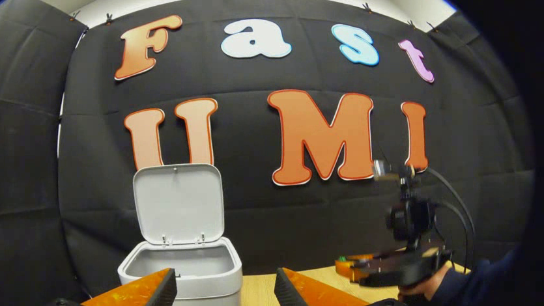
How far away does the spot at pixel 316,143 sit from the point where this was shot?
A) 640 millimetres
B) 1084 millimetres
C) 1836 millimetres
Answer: A) 640 millimetres
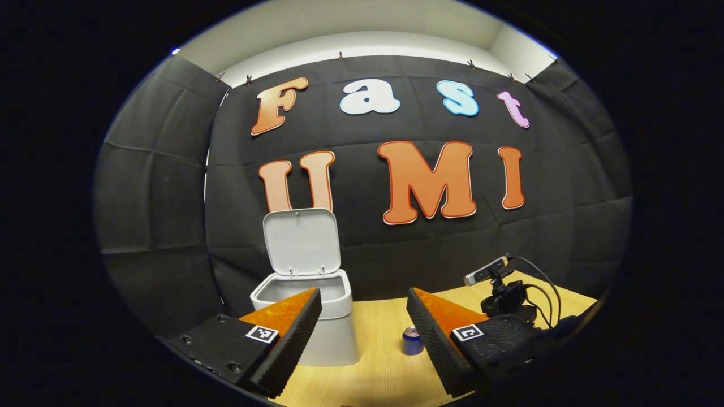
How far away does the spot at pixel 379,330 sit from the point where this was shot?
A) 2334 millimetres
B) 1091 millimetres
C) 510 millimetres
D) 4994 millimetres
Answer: C) 510 millimetres
